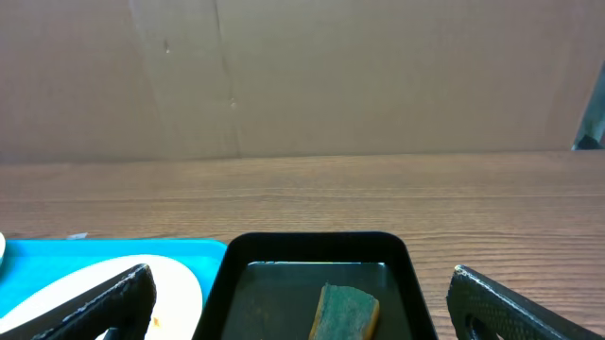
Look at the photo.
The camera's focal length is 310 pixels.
[INFO] Fingers up or down in cam image for the sponge at 347,307: Down.
[INFO] the tray at 39,261 left or right of hand: Left.
[INFO] finger alignment to the smeared white plate at 177,308: 12.0cm to the left, then 17.6cm down.
[INFO] the tray at 39,261 distance from viewpoint: 38.0cm.
[INFO] the sponge at 347,307 left or right of hand: Right.
